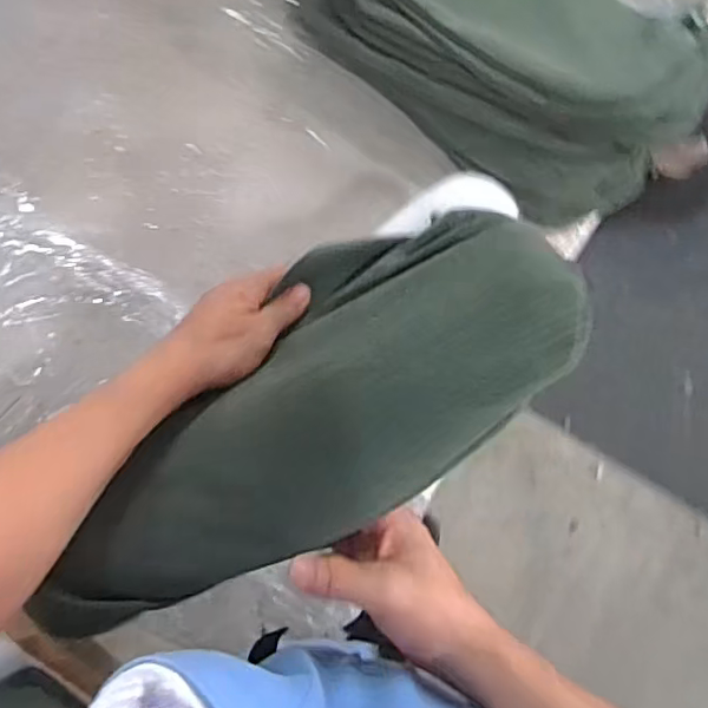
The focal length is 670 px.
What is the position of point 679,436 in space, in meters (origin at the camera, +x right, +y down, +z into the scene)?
(0.756, 0.186, 1.636)

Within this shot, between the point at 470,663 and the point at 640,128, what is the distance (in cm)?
59.5

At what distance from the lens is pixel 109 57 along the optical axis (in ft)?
2.766

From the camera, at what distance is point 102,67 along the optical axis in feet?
2.743

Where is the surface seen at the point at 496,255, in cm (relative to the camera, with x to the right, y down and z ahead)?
(9.3, -6.6, 44.2)

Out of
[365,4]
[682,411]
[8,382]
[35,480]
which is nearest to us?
[35,480]

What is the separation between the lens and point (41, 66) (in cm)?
82.3

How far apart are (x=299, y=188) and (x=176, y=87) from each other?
214 millimetres

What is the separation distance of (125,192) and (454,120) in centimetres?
41.3

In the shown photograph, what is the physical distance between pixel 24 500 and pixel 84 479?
4.3 cm

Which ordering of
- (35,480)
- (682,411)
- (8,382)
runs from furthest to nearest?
(682,411) → (8,382) → (35,480)

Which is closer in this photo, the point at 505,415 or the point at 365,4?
the point at 505,415

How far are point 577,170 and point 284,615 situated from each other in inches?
22.89

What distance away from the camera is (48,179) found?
78.6 cm

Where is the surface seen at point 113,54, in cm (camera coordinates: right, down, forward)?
(-32.2, -40.1, 84.4)

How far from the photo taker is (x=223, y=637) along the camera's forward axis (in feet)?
2.192

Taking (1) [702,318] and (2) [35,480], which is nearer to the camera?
(2) [35,480]

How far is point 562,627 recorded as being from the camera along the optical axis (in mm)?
1465

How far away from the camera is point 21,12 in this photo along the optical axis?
83.9 centimetres

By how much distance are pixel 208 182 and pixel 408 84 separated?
278mm

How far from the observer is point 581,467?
151.3 centimetres

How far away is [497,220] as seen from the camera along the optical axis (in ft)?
1.530

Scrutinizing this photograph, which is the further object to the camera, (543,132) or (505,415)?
(543,132)
